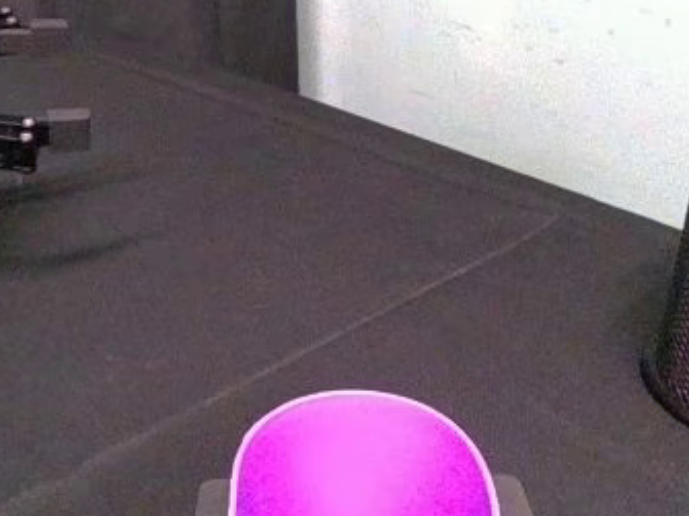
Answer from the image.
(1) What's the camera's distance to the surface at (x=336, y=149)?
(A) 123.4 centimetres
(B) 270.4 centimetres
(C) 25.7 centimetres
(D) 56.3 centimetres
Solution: D
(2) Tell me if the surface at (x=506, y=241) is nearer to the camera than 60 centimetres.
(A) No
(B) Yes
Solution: B
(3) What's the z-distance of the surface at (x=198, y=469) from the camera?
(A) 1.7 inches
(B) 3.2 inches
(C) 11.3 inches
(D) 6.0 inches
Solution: C
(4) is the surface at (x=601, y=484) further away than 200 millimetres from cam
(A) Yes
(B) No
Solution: A
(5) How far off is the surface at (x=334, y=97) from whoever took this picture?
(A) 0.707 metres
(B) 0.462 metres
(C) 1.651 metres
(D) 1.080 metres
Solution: D
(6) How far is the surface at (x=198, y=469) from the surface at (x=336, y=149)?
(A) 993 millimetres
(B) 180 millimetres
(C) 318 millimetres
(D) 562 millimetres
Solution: C
